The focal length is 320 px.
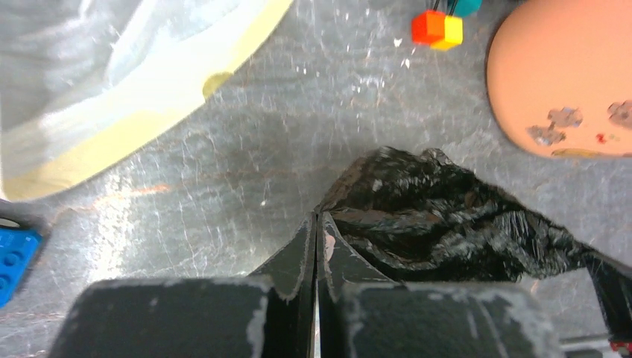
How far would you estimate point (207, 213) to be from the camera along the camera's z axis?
277mm

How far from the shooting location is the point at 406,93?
14.12 inches

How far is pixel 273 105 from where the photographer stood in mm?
298

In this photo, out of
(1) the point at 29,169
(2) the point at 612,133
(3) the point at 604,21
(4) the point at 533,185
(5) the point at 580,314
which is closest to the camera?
(1) the point at 29,169

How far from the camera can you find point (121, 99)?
24.2cm

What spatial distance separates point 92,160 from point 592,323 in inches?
27.66

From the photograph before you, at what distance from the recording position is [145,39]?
24.4cm

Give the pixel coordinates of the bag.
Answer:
(447, 232)

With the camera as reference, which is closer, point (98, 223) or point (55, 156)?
point (55, 156)

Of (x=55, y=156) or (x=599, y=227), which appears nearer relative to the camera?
(x=55, y=156)

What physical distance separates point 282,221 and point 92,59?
198 millimetres

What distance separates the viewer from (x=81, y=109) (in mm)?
229

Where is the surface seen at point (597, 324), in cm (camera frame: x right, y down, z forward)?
(44.5, 23.3, 51.4)

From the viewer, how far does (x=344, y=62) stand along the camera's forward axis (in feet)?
1.07

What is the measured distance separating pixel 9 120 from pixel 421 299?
280 mm

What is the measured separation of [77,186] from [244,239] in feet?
0.44

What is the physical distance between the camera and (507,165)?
0.42 meters

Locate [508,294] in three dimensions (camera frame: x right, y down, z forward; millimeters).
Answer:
(19, 12, 32)
